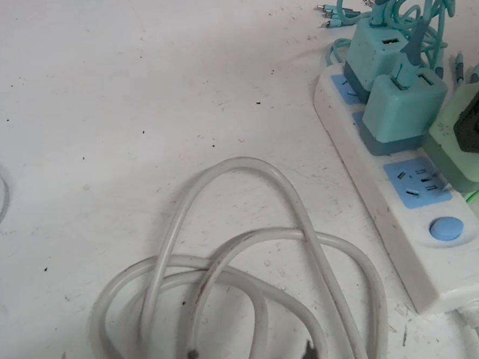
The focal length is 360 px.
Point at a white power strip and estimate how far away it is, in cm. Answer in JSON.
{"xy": [448, 260], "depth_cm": 20.4}
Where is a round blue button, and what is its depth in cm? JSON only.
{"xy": [448, 226], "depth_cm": 20.9}
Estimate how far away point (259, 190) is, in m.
0.262
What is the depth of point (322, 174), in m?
0.273
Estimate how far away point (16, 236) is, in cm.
23.4
